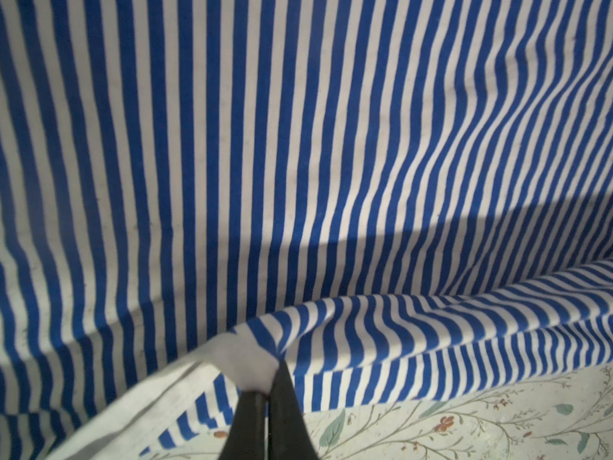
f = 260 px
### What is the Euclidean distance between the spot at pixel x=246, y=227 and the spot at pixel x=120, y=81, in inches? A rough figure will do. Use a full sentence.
Measured in 3D, the distance from the spot at pixel x=246, y=227 to the spot at pixel x=120, y=81 is 3 inches.

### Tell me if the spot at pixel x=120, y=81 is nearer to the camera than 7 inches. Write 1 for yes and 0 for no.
1

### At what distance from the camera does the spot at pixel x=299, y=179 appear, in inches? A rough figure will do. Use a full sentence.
The distance from the camera to the spot at pixel x=299, y=179 is 4 inches.

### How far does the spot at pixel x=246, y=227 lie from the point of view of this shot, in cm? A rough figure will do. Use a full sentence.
Looking through the camera, the spot at pixel x=246, y=227 is about 11 centimetres away.

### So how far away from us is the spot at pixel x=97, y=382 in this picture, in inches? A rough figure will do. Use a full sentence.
The camera sees the spot at pixel x=97, y=382 at a depth of 4 inches.

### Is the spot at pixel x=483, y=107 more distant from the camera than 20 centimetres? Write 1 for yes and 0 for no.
0

